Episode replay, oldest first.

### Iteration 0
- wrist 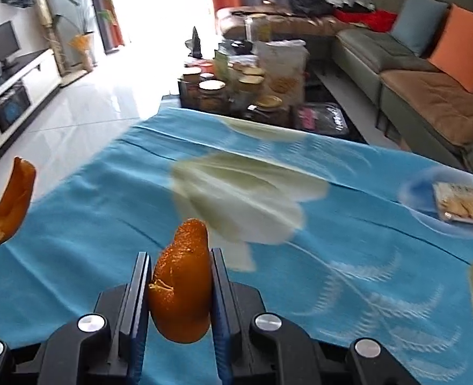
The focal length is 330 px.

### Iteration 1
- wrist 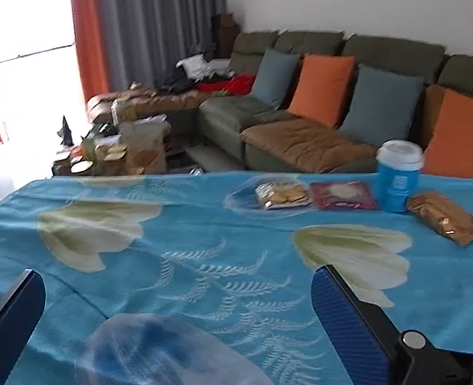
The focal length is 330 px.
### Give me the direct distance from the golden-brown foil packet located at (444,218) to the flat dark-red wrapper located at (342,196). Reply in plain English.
The actual distance between the golden-brown foil packet located at (444,218) and the flat dark-red wrapper located at (342,196) is close to 5.4 inches.

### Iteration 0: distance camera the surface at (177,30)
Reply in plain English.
The camera depth at the surface at (177,30) is 136.8 inches.

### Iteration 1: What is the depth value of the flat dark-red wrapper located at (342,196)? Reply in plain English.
The camera depth at the flat dark-red wrapper located at (342,196) is 16.0 inches.

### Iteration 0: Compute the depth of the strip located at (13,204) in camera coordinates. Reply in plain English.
From where the picture was taken, the strip located at (13,204) is about 5.9 inches away.

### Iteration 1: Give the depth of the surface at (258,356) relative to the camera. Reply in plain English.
The depth of the surface at (258,356) is 8.5 inches.

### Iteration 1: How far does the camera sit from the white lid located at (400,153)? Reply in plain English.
The camera is separated from the white lid located at (400,153) by 14.0 inches.

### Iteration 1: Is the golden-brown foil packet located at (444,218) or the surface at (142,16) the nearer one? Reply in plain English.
Weighing the golden-brown foil packet located at (444,218) against the surface at (142,16) for camera distance, the nearer is the golden-brown foil packet located at (444,218).

